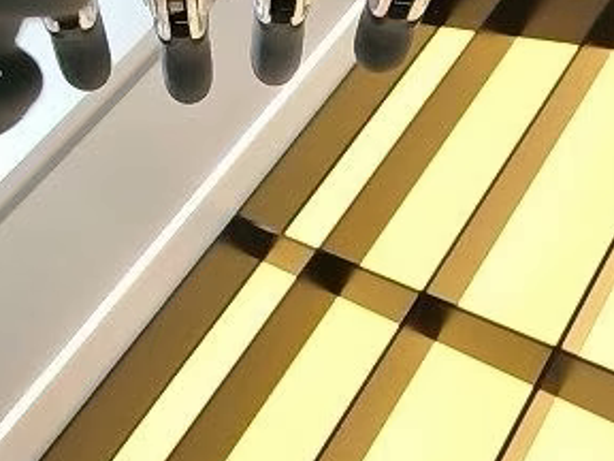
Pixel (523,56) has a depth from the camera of 1121 mm.
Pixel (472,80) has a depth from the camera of 1106 mm.
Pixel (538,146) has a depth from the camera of 984 mm.
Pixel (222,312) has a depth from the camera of 980 mm.
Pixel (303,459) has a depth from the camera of 798 mm.
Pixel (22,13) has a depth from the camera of 61 mm.
